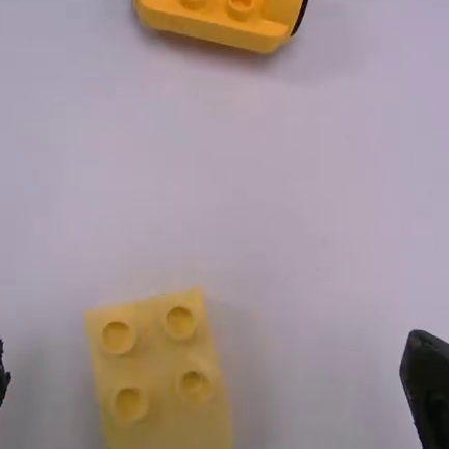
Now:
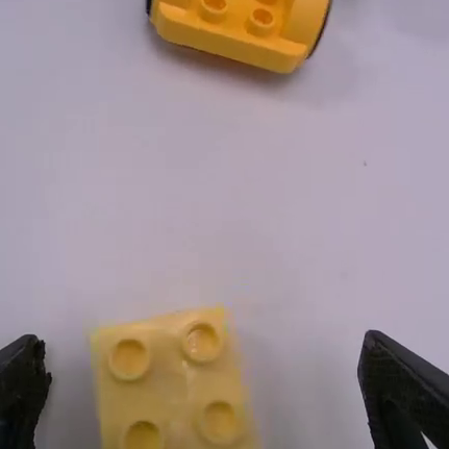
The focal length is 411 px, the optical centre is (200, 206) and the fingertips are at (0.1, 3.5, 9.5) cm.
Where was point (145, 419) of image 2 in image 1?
[131, 386]
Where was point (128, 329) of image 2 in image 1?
[116, 313]
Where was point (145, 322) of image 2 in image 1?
[131, 306]
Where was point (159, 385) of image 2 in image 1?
[143, 359]
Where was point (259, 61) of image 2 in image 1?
[243, 44]
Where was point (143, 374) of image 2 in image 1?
[129, 350]
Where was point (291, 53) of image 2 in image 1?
[272, 35]
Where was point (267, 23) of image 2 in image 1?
[246, 5]
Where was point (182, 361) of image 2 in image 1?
[163, 339]
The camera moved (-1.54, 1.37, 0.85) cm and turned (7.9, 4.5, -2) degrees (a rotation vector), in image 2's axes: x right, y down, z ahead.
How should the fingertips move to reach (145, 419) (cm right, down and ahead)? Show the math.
Same point in image 1: (131, 386)
Lens distortion: small
With the camera's turn undone = (131, 386) rotated by (-7.9, -4.5, 2) degrees = (83, 459)
Parallax in x = 83 - 145 = -62 px
Pixels from centre = 83 - 200 = -117 px
Depth = (focal length * move right - pixels from centre * move ahead) / parallax = (411 * (-1.54) - (-117) * 0.85) / (-62) = (-632.94 - (-99.45)) / (-62) = -533.49 / (-62) = 8.6 cm
Right of the camera = (x - centre x) * depth / focal length = (145 - 200) * 8.6 / 411 = -1.2 cm
Down from the camera = (y - centre y) * depth / focal length = (419 - 206) * 8.6 / 411 = 4.5 cm
Offset = (right, down, depth) - fingertips = (-1.2, 4.5, 8.6) - (0.1, 3.5, 9.5) = (-1.3, 1.0, -0.9) cm
Is that point where the fingertips would close? yes
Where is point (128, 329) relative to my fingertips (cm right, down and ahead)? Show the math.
Same point in image 1: (116, 313)
Lens distortion: small
With the camera's turn undone = (116, 313) rotated by (-7.9, -4.5, 2) degrees = (72, 375)
Parallax in x = 72 - 128 = -56 px
Pixels from centre = 72 - 200 = -128 px
Depth = (focal length * move right - pixels from centre * move ahead) / parallax = (411 * (-1.54) - (-128) * 0.85) / (-56) = (-632.94 - (-108.8)) / (-56) = -524.14 / (-56) = 9.4 cm
Right of the camera = (x - centre x) * depth / focal length = (128 - 200) * 9.4 / 411 = -1.6 cm
Down from the camera = (y - centre y) * depth / focal length = (329 - 206) * 9.4 / 411 = 2.8 cm
Offset = (right, down, depth) - fingertips = (-1.6, 2.8, 9.4) - (0.1, 3.5, 9.5) = (-1.7, -0.7, -0.1) cm
Is that point where the fingertips would close? yes
